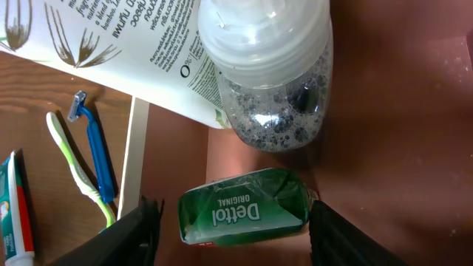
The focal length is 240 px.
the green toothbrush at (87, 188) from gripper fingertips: 0.194 m
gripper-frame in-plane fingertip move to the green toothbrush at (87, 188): 0.141 m to the left / 0.073 m down
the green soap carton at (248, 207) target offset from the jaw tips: 0.006 m to the right / 0.008 m up / 0.002 m back
